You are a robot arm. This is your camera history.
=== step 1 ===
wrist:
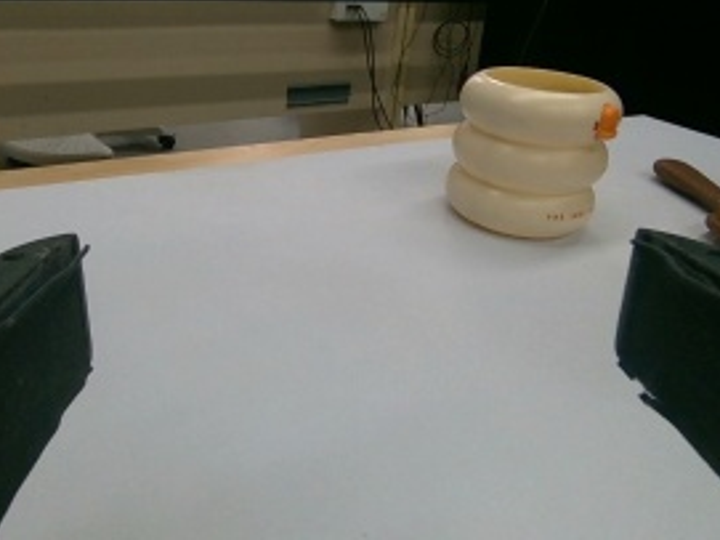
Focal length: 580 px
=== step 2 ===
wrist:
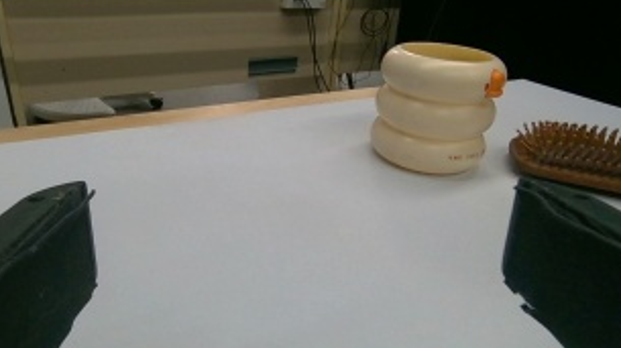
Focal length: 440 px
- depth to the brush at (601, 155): 37.1 centimetres
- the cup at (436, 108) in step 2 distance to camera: 35.9 centimetres
